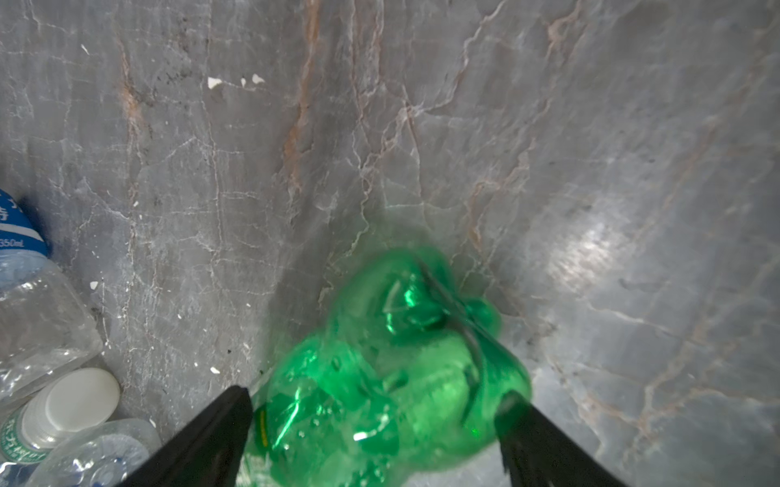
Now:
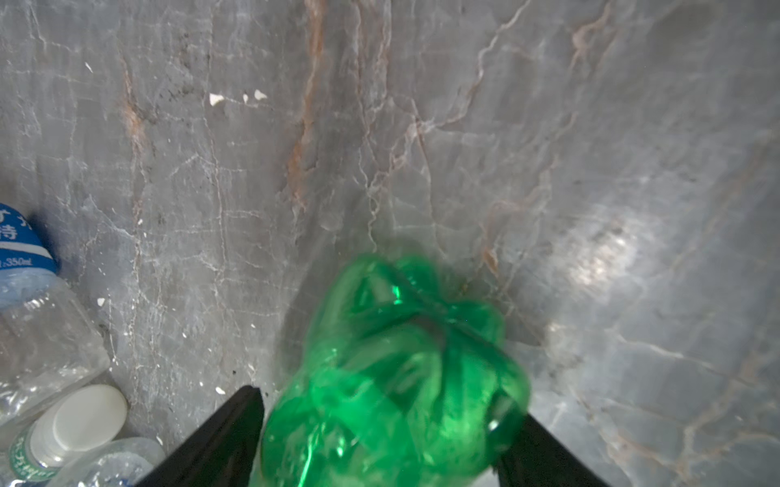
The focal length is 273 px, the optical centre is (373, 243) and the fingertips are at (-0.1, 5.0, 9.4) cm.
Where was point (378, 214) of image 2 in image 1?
[370, 194]
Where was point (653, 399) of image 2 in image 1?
[618, 362]
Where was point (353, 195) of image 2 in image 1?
[346, 176]
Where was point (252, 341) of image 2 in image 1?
[248, 320]
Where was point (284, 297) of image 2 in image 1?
[279, 276]
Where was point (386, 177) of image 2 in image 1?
[378, 159]
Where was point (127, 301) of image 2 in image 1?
[121, 283]
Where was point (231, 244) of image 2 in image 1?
[227, 225]
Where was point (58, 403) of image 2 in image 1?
[50, 385]
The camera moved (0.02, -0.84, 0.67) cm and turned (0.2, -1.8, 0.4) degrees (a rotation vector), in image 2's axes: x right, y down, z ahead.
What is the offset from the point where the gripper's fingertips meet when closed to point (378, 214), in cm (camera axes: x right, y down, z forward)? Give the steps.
In image 1: (370, 194)
Lens distortion: small
With the camera's turn undone = (370, 194) rotated by (-0.2, 1.8, -0.4) degrees = (378, 195)
Parallax in y = 195 − 214 = -19 px
Pixels from centre = 195 − 243 = -48 px
Depth = (focal length × move down − pixels from centre × move ahead) ÷ parallax = (273 × (-0.84) − (-48) × 0.67) ÷ (-19) = (-229.32 − (-32.16)) ÷ (-19) = -197.16 ÷ (-19) = 10.4 cm
Right of the camera = (x − centre x) × depth ÷ focal length = (378 − 373) × 10.4 ÷ 273 = 0.2 cm
Down from the camera = (y − centre y) × depth ÷ focal length = (214 − 243) × 10.4 ÷ 273 = -1.1 cm
From the fingertips = (right, down, depth) − fingertips = (0.2, -1.1, 10.4) − (-0.1, 5.0, 9.4) = (0.3, -6.1, 1.0) cm
Between the fingers? no
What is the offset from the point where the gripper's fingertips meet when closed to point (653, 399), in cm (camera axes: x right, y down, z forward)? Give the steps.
In image 1: (618, 362)
Lens distortion: small
With the camera's turn undone = (618, 362) rotated by (-0.2, 1.8, -0.4) degrees = (635, 365)
Parallax in y = 365 − 399 = -34 px
Pixels from centre = 365 − 243 = 122 px
Depth = (focal length × move down − pixels from centre × move ahead) ÷ parallax = (273 × (-0.84) − 122 × 0.67) ÷ (-34) = (-229.32 − 81.74) ÷ (-34) = -311.06 ÷ (-34) = 9.1 cm
Right of the camera ≈ 9.3 cm
Down from the camera ≈ 4.9 cm
From the fingertips = (right, down, depth) − fingertips = (9.3, 4.9, 9.1) − (-0.1, 5.0, 9.4) = (9.4, -0.1, -0.3) cm
Between the fingers? no
